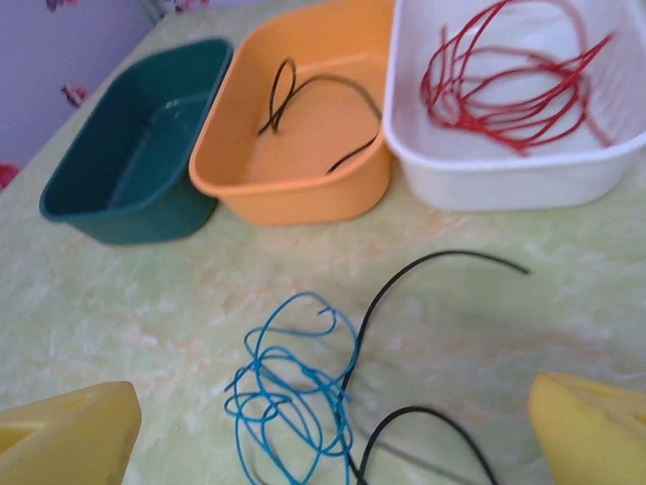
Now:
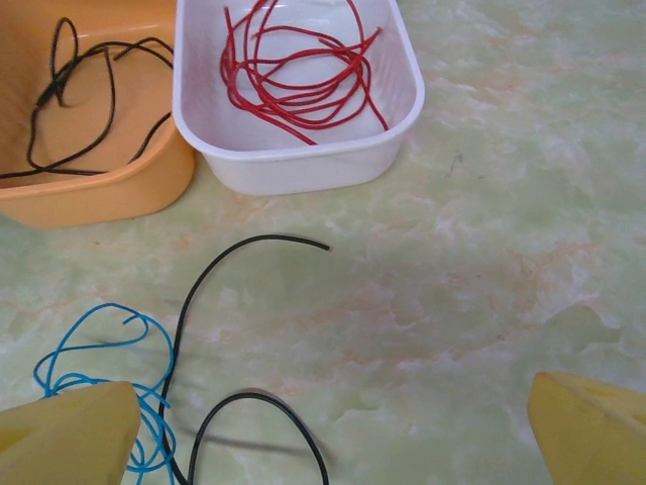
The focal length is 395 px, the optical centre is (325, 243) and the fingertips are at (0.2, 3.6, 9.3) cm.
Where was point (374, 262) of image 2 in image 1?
[585, 294]
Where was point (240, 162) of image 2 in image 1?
[442, 172]
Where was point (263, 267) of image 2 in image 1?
[452, 283]
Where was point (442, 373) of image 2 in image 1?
out of view
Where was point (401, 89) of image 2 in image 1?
[634, 104]
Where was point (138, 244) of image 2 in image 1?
[331, 247]
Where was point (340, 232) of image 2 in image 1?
[542, 257]
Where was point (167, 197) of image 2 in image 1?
[362, 206]
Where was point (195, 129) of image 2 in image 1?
[400, 141]
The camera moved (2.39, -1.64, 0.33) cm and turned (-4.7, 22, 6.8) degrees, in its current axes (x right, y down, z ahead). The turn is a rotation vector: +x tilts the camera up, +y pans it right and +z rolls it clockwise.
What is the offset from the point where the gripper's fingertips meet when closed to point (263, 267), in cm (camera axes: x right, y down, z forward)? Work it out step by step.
In image 1: (452, 283)
Lens distortion: small
Without the rotation = (452, 283) rotated by (4.7, -22, -6.8) degrees = (298, 243)
Shift in x = 298 - 263 = 35 px
Pixels from centre = 298 - 325 = -27 px
Depth = (focal length * move right - pixels from centre * move ahead) / shift = (395 * 2.39 - (-27) * 0.33) / 35 = (944.05 - (-8.91)) / 35 = 952.96 / 35 = 27.2 cm
Right of the camera = (x - centre x) * depth / focal length = (263 - 325) * 27.2 / 395 = -4.3 cm
Down from the camera = (y - centre y) * depth / focal length = (267 - 243) * 27.2 / 395 = 1.7 cm
From the fingertips = (right, down, depth) - fingertips = (-4.3, 1.7, 27.2) - (0.2, 3.6, 9.3) = (-4.5, -1.9, 17.9) cm
Would closing now pinch that exact spot? no
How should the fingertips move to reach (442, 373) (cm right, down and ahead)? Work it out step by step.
In image 1: out of view, so can't triangulate
Depth ~ 23.8 cm
Right of the camera = (x - centre x) * depth / focal length = (442 - 325) * 23.8 / 395 = 7.0 cm
Down from the camera = (y - centre y) * depth / focal length = (373 - 243) * 23.8 / 395 = 7.8 cm
From the fingertips = (right, down, depth) - fingertips = (7.0, 7.8, 23.8) - (0.2, 3.6, 9.3) = (6.8, 4.2, 14.5) cm
Would closing now pinch that exact spot? no
